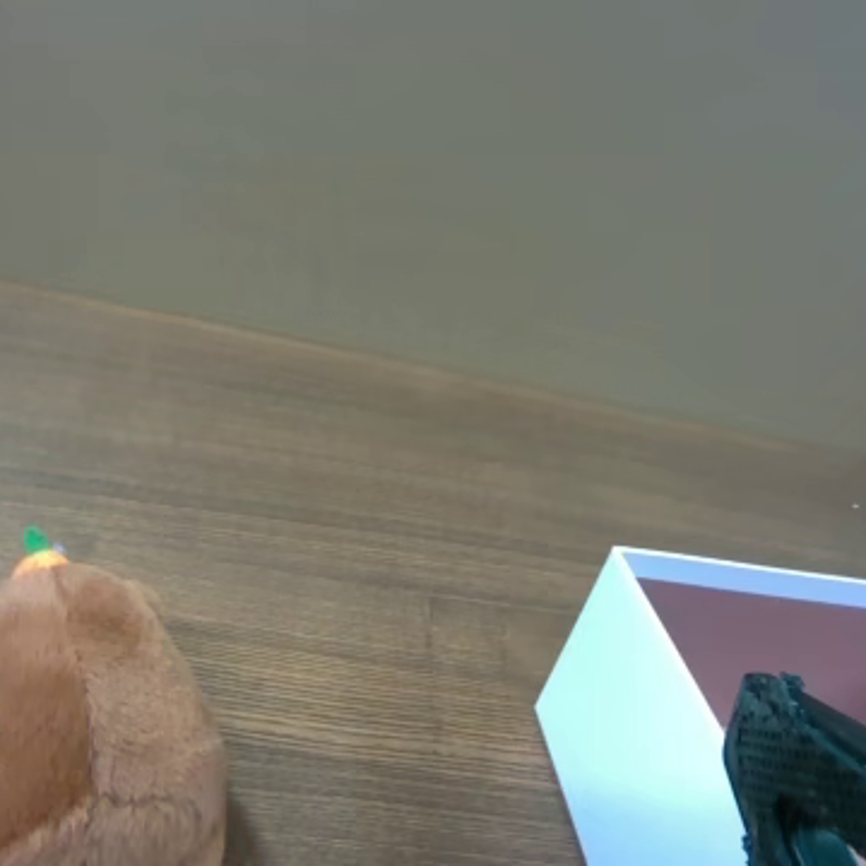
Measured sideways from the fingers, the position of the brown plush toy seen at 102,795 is 0.06m to the left.
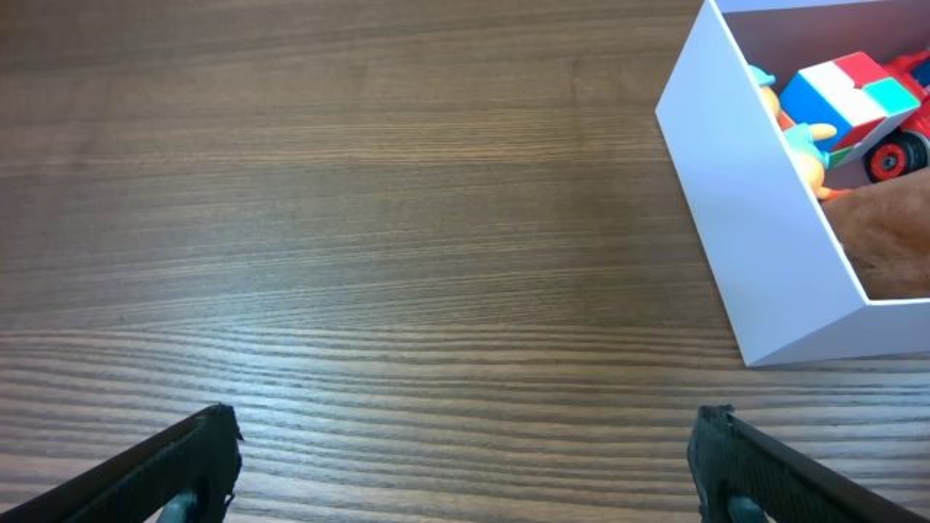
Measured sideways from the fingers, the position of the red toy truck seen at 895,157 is 0.27m to the right.
